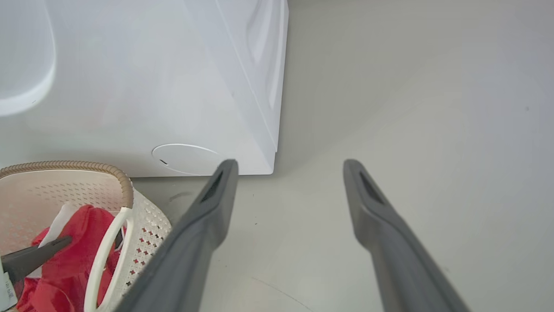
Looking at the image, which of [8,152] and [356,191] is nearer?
[356,191]

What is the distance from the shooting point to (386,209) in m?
0.084

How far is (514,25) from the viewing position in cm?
52.6

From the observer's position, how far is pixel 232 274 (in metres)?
0.412

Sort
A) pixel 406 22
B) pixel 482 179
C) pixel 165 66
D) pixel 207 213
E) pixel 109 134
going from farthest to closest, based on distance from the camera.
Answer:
pixel 406 22 > pixel 482 179 > pixel 109 134 > pixel 165 66 > pixel 207 213

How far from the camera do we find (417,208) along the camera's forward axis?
0.398 meters

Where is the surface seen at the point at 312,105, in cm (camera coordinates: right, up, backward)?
(7.1, 10.3, -53.8)

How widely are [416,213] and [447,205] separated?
4.9 centimetres

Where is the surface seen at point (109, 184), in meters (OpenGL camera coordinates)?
(-0.246, -0.042, -0.396)

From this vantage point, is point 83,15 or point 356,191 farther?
point 83,15

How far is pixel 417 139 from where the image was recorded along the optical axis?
0.452 metres

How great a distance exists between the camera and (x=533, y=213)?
358 millimetres

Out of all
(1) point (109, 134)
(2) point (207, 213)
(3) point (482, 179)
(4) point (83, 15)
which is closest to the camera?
(2) point (207, 213)

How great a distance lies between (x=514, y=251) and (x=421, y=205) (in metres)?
0.130

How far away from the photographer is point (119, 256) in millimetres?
326

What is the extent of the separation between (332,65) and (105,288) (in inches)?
21.45

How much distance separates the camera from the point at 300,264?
0.398 meters

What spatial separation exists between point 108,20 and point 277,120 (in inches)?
12.85

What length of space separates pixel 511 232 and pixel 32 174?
704 mm

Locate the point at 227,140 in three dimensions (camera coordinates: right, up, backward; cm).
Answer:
(-6.4, 2.1, -34.8)

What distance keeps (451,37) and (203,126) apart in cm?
55.4

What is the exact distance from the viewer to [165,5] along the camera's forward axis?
18.8 cm

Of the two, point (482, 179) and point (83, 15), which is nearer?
point (83, 15)
